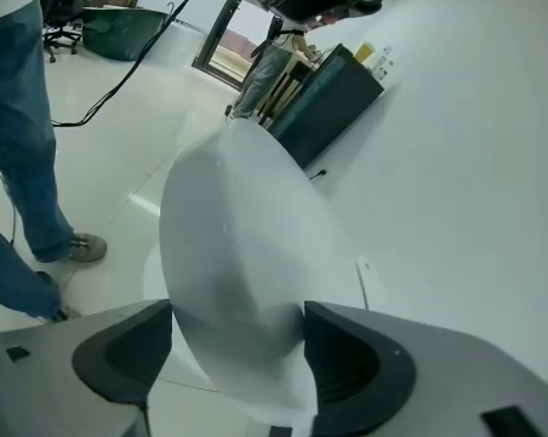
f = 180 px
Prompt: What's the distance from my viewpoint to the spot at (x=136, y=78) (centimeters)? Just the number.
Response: 121

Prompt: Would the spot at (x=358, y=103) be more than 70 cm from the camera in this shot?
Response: Yes

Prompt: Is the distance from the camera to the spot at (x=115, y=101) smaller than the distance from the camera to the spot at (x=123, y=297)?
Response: No

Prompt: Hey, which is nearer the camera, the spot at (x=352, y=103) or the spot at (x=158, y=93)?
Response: spot at (x=352, y=103)

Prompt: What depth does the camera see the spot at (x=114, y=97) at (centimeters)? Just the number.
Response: 91

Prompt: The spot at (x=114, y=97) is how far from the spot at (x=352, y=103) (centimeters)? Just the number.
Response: 174

